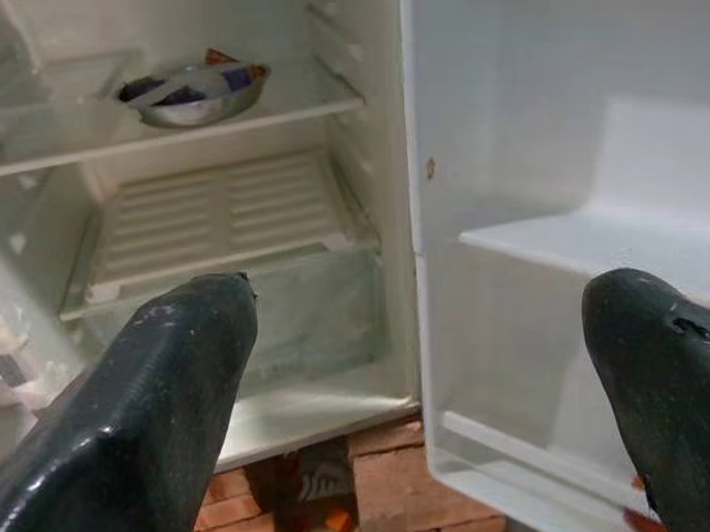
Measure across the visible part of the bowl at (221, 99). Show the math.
Real span ≈ 12.4 cm
Endpoints: (150, 124), (262, 86)
Apparent span = sqrt((262 - 150)^2 + (124 - 86)^2) = 118 px
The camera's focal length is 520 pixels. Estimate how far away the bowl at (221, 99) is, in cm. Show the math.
Distance from the camera = focal length * real span / apparent span = 520 * 12.4 / 118 = 54.6 cm
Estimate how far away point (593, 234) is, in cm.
39.9
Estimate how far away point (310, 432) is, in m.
0.740
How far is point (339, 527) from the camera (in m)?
0.850
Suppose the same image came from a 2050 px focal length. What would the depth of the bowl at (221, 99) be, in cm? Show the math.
Distance from the camera = focal length * real span / apparent span = 2050 * 12.4 / 118 = 215.4 cm
